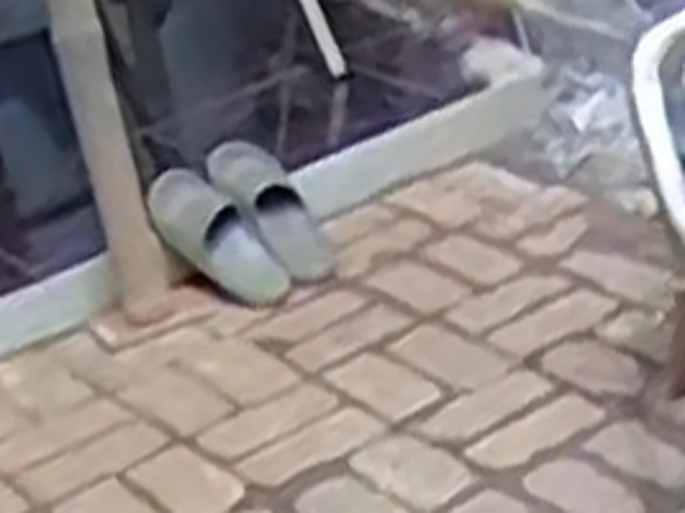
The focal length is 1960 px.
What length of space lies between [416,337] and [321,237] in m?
0.28

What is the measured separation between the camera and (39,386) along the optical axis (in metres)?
2.67

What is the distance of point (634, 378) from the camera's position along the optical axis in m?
2.49

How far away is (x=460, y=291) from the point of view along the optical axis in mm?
2786

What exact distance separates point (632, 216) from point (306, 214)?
1.565 ft

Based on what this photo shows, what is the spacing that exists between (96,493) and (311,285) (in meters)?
0.49

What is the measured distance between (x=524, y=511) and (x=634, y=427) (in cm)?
20.2

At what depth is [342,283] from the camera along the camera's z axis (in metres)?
2.81

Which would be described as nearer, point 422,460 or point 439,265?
point 422,460

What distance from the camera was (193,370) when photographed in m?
2.65

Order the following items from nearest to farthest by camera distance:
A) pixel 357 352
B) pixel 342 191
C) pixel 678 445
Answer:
pixel 678 445, pixel 357 352, pixel 342 191

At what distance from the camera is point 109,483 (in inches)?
97.31

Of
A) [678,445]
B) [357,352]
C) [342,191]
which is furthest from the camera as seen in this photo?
[342,191]

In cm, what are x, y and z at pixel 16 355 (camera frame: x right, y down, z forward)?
(-44.3, 13.4, 272.1)

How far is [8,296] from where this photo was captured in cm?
279.0

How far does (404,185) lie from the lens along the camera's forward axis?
2.98 m

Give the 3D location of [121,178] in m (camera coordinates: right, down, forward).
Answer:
(-0.312, -0.112, 2.814)

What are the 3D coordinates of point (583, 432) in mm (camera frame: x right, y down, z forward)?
(295, 216, 2393)

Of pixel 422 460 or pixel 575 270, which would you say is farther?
pixel 575 270

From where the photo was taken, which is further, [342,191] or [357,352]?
[342,191]

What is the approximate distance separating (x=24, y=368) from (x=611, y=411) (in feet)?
2.68

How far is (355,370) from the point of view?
2.59 metres

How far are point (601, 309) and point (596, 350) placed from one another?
92 mm
